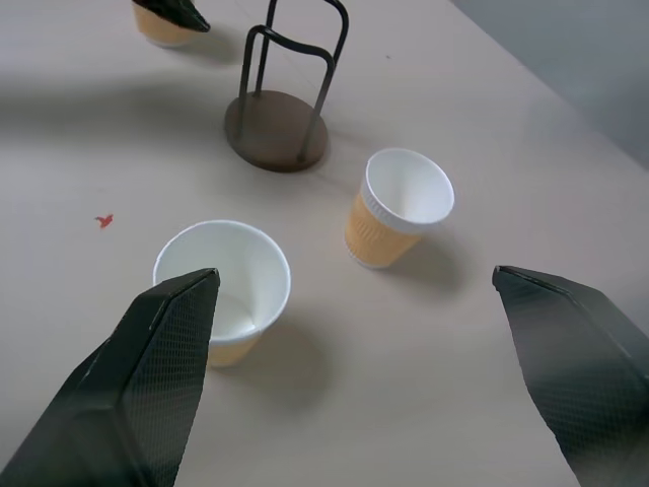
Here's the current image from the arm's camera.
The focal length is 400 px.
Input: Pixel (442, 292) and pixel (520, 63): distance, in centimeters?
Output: 53.9
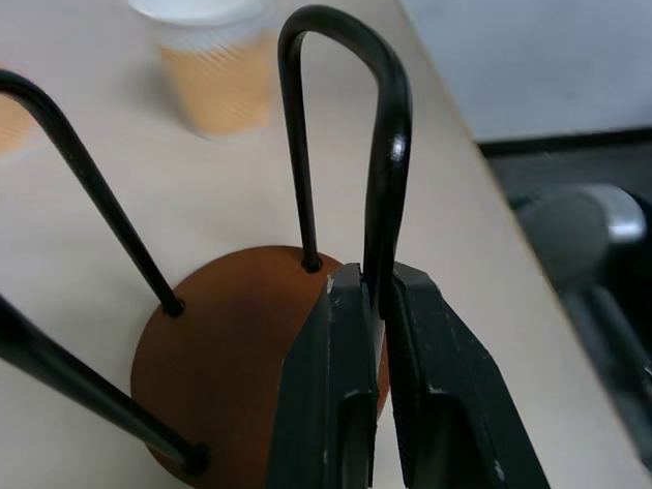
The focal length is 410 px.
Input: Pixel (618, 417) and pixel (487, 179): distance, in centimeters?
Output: 14.3
